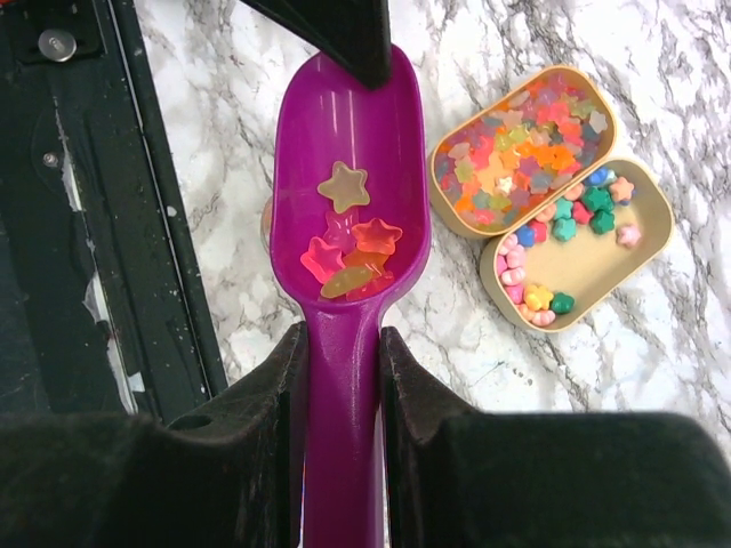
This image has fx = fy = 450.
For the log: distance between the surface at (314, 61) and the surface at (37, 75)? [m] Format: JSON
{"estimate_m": 0.344}
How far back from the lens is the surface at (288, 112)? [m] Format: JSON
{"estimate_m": 0.180}
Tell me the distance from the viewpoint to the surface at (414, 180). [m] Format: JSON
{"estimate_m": 0.166}
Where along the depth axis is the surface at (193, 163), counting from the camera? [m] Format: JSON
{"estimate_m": 0.403}
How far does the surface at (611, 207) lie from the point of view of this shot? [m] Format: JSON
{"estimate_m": 0.436}
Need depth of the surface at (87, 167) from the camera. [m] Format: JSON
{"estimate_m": 0.387}
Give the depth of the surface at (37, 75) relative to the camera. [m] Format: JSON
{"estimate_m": 0.385}
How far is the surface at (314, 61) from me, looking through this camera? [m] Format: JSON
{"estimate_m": 0.186}
